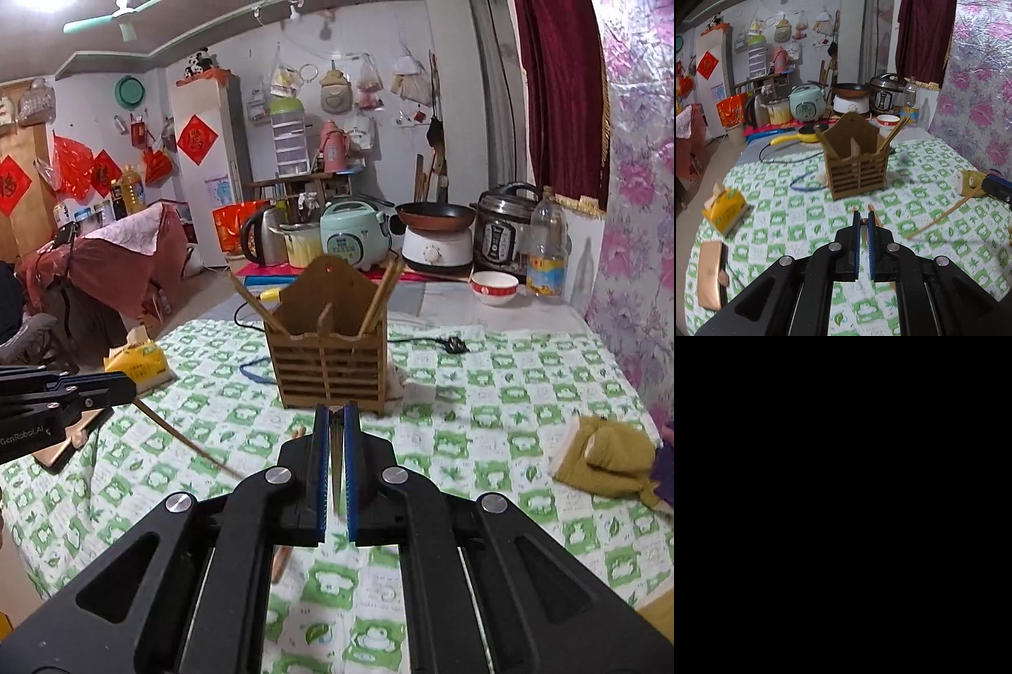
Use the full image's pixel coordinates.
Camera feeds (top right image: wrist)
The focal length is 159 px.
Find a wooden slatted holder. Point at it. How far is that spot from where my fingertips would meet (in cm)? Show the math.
Where the fingertips would meet: at (864, 217), depth: about 13.1 cm
Wooden slatted holder: at (859, 171), depth: about 36.5 cm
Forward = object depth - fingertip depth = 36.5 - 13.1 = 23.4 cm
Right of the fingertips: about -1.0 cm
Down from the fingertips: about -4.6 cm
Distance = sqrt(forward^2 + right^2 + down^2) = sqrt(23.4^2 + (-1.0)^2 + (-4.6)^2) = 23.9 cm
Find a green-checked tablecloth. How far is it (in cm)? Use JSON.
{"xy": [786, 207], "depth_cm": 35.6}
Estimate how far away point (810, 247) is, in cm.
27.9
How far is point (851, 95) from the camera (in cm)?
80.9
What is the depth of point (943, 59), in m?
0.56
